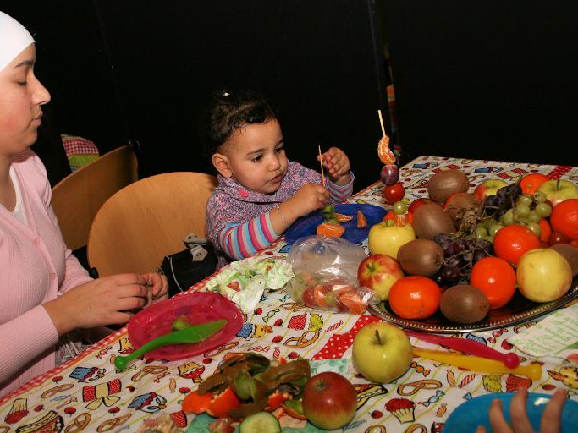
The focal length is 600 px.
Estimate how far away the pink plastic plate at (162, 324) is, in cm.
142.7
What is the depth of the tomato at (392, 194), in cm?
171.4
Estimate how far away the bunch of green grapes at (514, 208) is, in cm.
137.7
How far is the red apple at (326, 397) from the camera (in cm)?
98.0
